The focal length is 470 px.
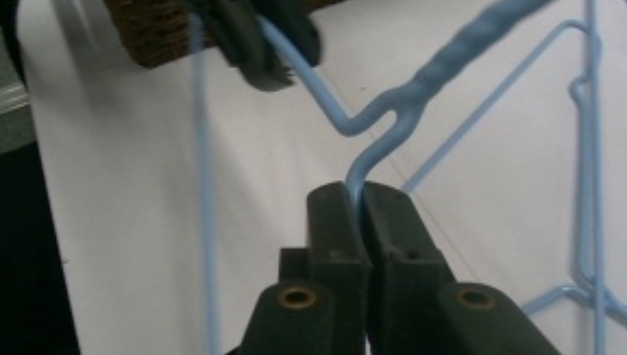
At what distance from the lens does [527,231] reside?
0.264 meters

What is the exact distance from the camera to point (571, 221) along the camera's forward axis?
0.266 m

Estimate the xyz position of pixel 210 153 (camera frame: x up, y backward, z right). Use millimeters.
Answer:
(15, -304, -66)

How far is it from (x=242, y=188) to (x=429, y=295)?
0.222m

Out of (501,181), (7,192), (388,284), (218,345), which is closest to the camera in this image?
(388,284)

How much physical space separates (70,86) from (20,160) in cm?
11.0

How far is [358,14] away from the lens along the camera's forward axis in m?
0.379

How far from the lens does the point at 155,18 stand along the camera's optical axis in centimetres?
32.5

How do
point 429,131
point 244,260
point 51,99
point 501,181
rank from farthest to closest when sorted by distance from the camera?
point 51,99, point 429,131, point 501,181, point 244,260

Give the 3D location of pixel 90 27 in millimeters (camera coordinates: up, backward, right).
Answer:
(119, -378, -177)

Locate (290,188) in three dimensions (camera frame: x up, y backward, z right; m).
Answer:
(-0.007, -0.286, -0.014)

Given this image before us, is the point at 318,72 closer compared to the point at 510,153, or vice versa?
the point at 510,153

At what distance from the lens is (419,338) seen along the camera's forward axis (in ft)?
0.249

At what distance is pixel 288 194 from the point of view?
11.17 inches

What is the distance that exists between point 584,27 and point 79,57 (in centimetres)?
38.0

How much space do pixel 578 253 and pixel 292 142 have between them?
17.7 cm

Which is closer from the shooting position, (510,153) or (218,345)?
(218,345)

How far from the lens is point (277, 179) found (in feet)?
0.952

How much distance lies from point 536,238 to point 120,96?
0.285m

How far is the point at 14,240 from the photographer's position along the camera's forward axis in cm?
35.8

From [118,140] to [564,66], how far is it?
312 mm

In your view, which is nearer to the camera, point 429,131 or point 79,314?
point 79,314

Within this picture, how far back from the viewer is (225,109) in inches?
12.81
